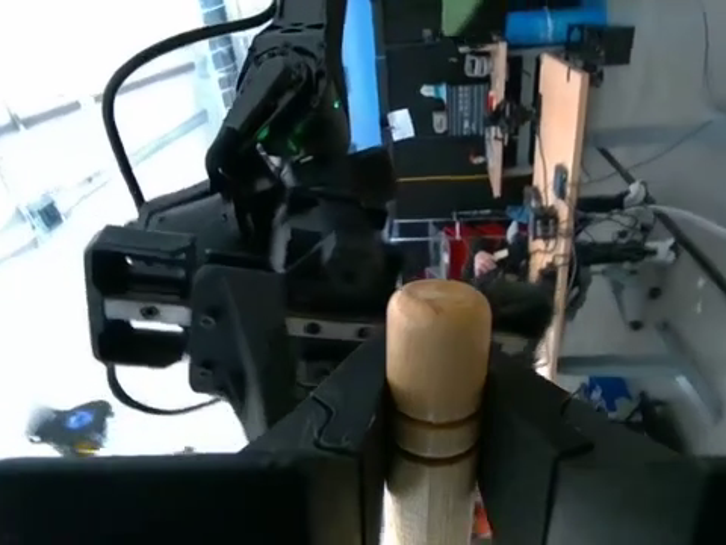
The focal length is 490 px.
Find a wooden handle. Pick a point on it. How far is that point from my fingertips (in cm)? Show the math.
Where the fingertips would meet: pixel (427, 362), depth ≈ 11.0 cm
Wooden handle: pixel (440, 317), depth ≈ 7.4 cm
Ahead = object depth - fingertip depth = 7.4 - 11.0 = -3.6 cm
Right of the fingertips ≈ -0.1 cm
Down from the fingertips ≈ -1.3 cm
Total distance = sqrt(ahead^2 + right^2 + down^2) = sqrt((-3.6)^2 + (-0.1)^2 + (-1.3)^2) = 3.8 cm
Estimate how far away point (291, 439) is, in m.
0.063
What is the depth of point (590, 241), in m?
2.791
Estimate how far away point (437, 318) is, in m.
0.073
